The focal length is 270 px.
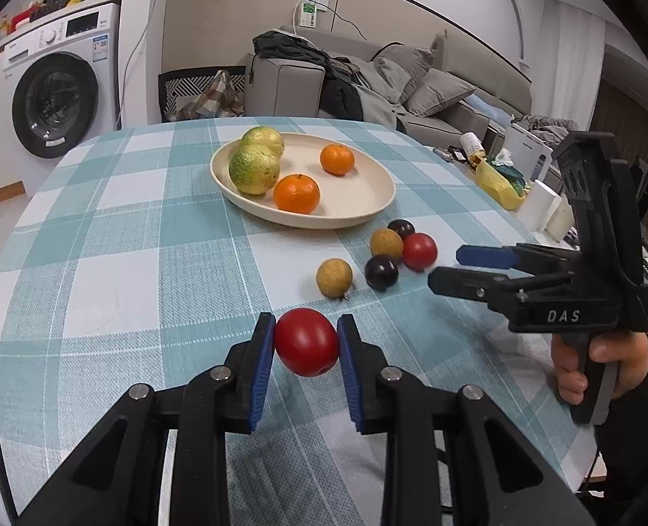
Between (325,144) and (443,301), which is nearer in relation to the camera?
(443,301)

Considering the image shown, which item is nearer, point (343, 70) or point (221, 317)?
point (221, 317)

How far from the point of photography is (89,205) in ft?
0.782

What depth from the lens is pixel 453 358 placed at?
200 mm

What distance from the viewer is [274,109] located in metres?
1.071

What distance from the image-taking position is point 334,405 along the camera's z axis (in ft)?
0.523

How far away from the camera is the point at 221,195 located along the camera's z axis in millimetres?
297

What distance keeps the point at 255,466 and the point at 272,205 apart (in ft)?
0.816

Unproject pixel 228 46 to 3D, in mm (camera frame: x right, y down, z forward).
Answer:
(-617, -1447, 1314)

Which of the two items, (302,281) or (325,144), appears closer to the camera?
(302,281)

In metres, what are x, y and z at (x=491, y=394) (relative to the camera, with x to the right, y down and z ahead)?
(0.142, 0.111, 0.179)

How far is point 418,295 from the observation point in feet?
0.804

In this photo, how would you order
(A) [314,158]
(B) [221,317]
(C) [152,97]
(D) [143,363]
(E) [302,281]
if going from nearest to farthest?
1. (D) [143,363]
2. (B) [221,317]
3. (E) [302,281]
4. (A) [314,158]
5. (C) [152,97]

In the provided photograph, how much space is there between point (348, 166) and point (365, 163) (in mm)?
35

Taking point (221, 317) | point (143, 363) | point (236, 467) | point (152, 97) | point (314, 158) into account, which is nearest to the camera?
point (236, 467)

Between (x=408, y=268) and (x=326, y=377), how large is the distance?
0.476 feet

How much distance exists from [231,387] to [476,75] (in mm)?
3140

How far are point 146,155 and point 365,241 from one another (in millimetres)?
365

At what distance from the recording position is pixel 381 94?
1.322m

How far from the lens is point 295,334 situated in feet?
0.358

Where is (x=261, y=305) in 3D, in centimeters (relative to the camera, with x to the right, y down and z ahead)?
(-4.8, 3.3, 20.5)

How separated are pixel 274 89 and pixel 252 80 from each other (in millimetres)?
470

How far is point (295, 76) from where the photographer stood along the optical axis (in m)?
0.971
